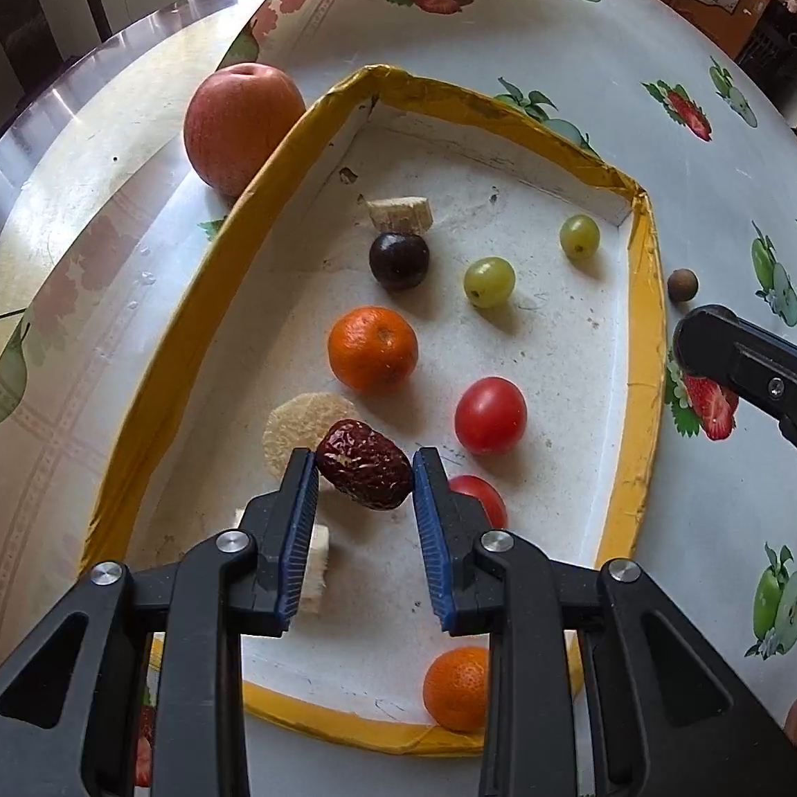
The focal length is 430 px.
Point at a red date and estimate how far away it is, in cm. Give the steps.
Pixel: (359, 460)
Endpoints: (323, 437), (407, 494)
Apparent span = √((407 - 323)² + (494 - 437)²) = 102 px
Real span ≈ 2.9 cm
Distance = focal length · real span / apparent span = 430 · 2.9 / 102 = 12.2 cm
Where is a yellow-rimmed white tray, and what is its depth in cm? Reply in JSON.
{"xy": [578, 338], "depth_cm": 20.2}
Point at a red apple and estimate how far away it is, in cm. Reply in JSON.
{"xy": [244, 107], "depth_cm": 17.2}
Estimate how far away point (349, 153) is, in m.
0.230
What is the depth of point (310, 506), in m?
0.103
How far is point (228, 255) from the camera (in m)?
0.159
